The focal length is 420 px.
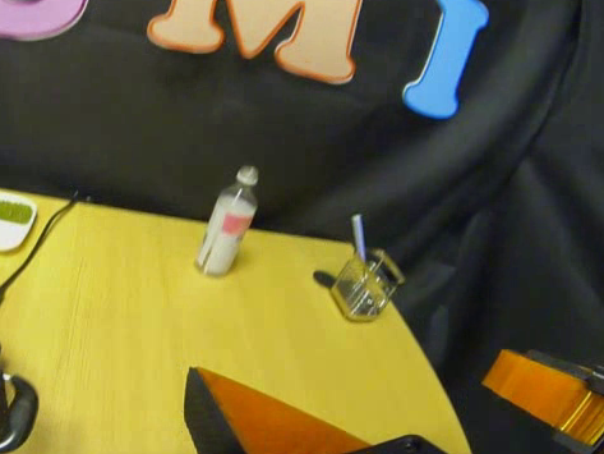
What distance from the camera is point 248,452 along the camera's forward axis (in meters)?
0.10

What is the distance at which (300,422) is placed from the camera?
0.391 ft

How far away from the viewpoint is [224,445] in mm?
112

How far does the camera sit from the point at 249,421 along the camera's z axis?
0.12 m
